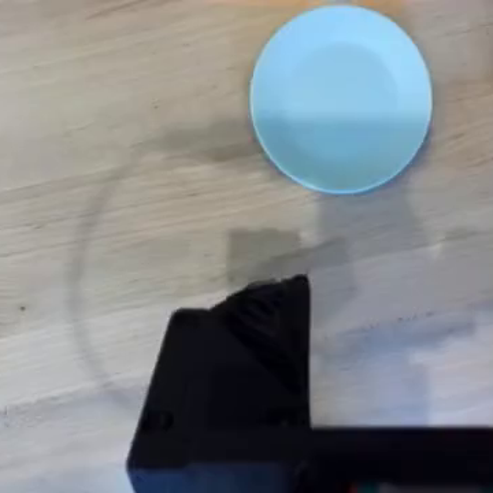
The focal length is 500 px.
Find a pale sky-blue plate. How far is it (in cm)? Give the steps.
Location: (338, 86)
Endpoints: (251, 99), (432, 99)
Apparent span = 432 - 251 = 181 px
Real span ≈ 11.4 cm
Distance from the camera = focal length × real span / apparent span = 500 × 11.4 / 181 = 31.5 cm
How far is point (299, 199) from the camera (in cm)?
32.8
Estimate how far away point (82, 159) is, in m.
0.316
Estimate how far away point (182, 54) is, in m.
0.311
